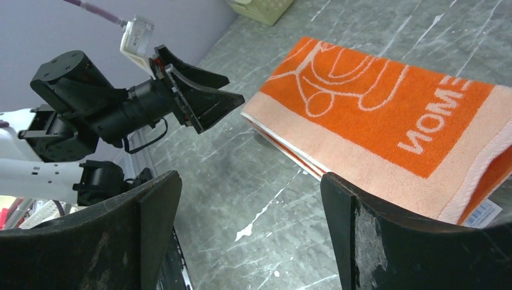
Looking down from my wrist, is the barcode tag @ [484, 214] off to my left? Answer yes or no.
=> No
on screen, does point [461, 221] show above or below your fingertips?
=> Below
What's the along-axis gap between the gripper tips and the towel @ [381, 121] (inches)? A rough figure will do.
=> Approximately 6 inches
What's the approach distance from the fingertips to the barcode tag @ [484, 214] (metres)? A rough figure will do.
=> Approximately 0.03 metres
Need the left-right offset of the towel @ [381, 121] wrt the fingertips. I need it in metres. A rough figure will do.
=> Right by 0.15 metres
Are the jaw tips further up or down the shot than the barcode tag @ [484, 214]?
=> Up
